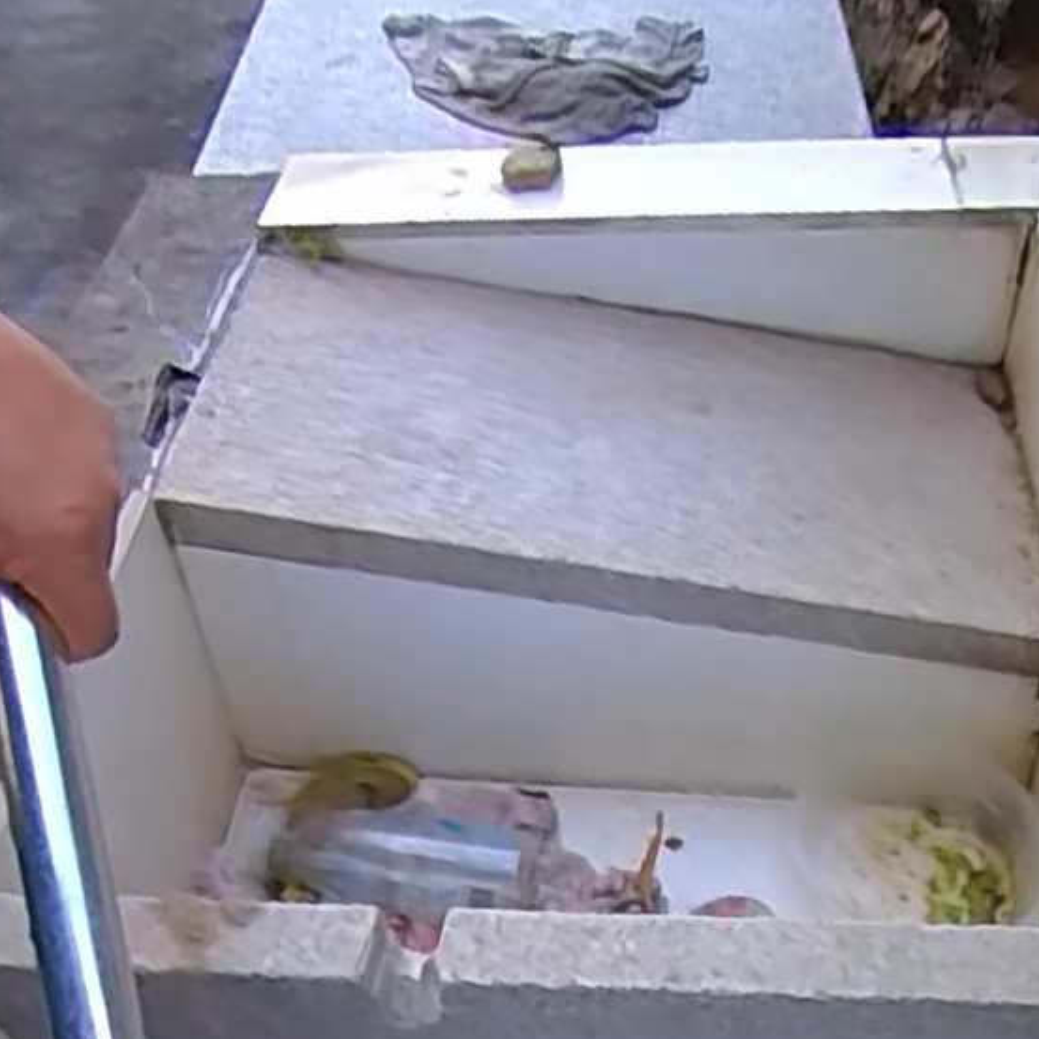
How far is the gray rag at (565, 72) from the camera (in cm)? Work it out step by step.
Edges: (396, 60), (708, 62)
Actual size ≈ 29.3 cm
Size in pixels = √((708 - 396)² + (62 - 60)²) = 312 px
Focal length ≈ 1240 px
Distance = focal length · actual size / size in pixels = 1240 · 29.3 / 312 = 116.4 cm
